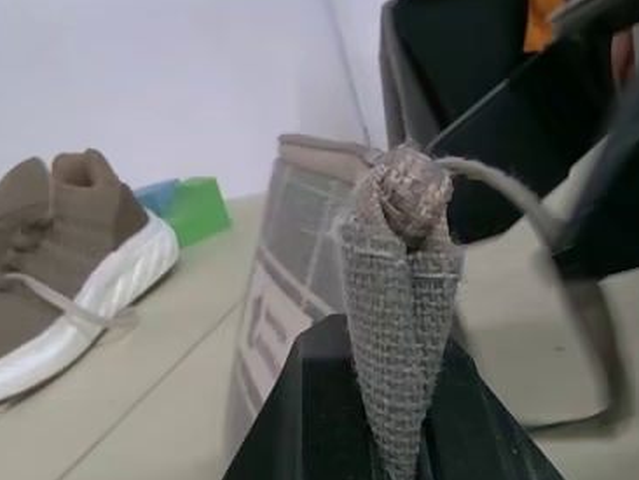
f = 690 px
If you measured straight from point (x=41, y=248) to point (x=386, y=468) with a ruler, what would you get? In inches, please.
16.4 inches
In terms of depth, which comes first from the camera: point (x=439, y=398) or point (x=208, y=201)?
Closer: point (x=439, y=398)
Estimate the true distance between point (x=68, y=180) and point (x=439, y=398). In inches, please.
Close to 19.0 inches.
Given 40 inches, is point (x=68, y=180) nearer the camera than that? Write 1 for yes and 0 for no.
1
Estimate the distance between the camera and point (x=41, y=248). In inches, please.
Its depth is about 17.1 inches.
Is point (x=386, y=468) nearer to the camera than point (x=51, y=376), or the other way round?
Point (x=386, y=468) is nearer.
Camera-to-point (x=185, y=367) range? In inches, please.
Close to 14.5 inches.
